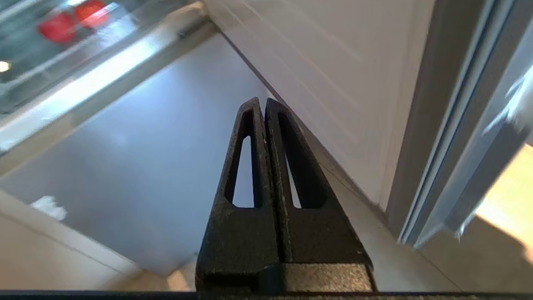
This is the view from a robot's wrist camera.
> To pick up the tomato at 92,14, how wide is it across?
About 6.2 centimetres across.
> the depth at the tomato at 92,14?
67.2 centimetres from the camera.
